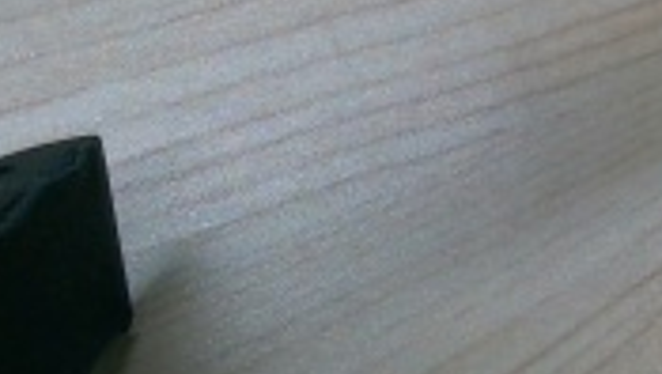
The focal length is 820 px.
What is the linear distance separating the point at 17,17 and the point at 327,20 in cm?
4.6

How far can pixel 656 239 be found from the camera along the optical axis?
0.355 ft

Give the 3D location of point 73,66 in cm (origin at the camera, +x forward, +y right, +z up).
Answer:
(12.7, -3.6, 1.8)

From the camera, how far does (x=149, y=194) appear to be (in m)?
0.119

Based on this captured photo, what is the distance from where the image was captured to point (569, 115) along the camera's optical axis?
116 mm

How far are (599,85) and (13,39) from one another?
0.086m

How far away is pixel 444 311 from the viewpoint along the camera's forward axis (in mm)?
108

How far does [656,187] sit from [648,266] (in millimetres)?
12

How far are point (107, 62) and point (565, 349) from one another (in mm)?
77

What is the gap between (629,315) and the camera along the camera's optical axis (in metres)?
0.105

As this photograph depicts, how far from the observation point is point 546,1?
0.123 metres

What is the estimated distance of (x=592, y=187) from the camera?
0.112 m

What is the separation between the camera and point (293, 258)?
4.45 inches

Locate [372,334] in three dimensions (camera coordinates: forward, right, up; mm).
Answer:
(108, 6, -19)

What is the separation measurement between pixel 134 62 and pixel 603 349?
7.8 centimetres

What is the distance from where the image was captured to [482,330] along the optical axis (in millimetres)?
106

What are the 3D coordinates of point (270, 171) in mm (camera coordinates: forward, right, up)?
(118, -8, 2)
